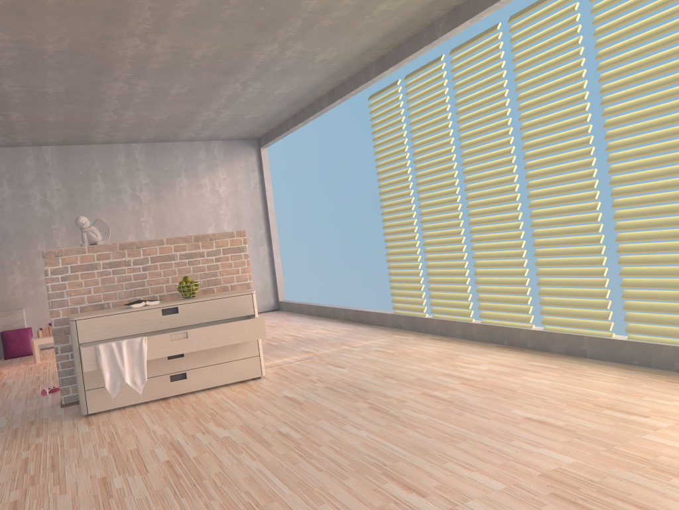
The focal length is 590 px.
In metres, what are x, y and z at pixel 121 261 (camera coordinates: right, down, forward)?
(-1.53, 0.04, 4.13)

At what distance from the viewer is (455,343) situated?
4515mm

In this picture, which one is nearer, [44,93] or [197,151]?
[44,93]

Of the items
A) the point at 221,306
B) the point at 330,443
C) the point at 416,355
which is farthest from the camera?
the point at 416,355

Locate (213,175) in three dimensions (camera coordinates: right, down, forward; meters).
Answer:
(-1.75, -1.09, 8.13)

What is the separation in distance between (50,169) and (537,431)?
6.74 meters

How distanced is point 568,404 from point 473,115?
7.55ft

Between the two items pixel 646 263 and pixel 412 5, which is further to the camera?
pixel 412 5

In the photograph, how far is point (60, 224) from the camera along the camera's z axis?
728 cm

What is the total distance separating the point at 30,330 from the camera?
22.6 ft

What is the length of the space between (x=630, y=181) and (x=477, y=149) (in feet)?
4.29

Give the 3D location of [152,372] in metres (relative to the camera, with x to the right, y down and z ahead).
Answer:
(-1.19, 0.75, 3.76)

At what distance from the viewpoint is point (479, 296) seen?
14.7 ft

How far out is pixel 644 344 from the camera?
3217 millimetres

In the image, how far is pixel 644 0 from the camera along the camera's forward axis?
9.88 ft

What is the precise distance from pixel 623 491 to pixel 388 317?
3845mm

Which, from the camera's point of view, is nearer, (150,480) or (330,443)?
(150,480)

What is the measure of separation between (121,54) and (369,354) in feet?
9.63

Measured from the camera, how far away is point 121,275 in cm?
412

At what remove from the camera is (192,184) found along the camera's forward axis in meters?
8.00

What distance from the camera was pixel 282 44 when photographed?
4628 millimetres

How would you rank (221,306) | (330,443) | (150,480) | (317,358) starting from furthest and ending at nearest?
(317,358) > (221,306) > (330,443) > (150,480)

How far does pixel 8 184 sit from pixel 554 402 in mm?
6726
